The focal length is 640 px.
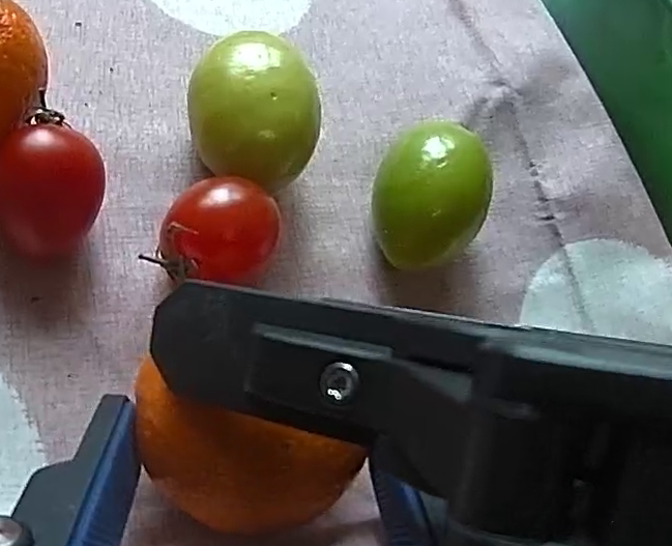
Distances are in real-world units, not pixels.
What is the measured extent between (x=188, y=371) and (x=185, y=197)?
2.16 inches

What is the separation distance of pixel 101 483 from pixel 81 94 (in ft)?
0.381

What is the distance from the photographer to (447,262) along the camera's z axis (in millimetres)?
174

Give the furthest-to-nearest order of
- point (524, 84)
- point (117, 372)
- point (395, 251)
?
point (524, 84), point (395, 251), point (117, 372)

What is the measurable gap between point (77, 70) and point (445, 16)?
5.50 inches

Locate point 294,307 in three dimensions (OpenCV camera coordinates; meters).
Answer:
(-0.006, 0.005, 0.089)

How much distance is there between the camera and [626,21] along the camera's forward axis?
206 mm

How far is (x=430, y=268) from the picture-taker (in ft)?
0.614

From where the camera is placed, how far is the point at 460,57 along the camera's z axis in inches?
8.65

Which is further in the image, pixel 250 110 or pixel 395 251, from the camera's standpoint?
pixel 395 251

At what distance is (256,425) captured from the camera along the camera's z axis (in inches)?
3.93

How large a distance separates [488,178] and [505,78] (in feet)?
0.207

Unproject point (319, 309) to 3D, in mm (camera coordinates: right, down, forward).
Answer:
(-2, 5, 87)

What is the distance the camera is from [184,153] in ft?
0.553

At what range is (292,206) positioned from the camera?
0.177 meters

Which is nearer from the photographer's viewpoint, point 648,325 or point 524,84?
point 648,325

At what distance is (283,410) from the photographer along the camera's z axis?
0.286 feet

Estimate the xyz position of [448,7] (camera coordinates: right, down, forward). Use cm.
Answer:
(4.6, -10.3, 23.1)

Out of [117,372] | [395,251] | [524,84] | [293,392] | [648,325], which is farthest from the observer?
[524,84]

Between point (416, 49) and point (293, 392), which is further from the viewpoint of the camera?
point (416, 49)

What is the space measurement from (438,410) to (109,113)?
0.441 ft

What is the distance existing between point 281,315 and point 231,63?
0.278 ft

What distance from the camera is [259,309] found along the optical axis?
92 millimetres
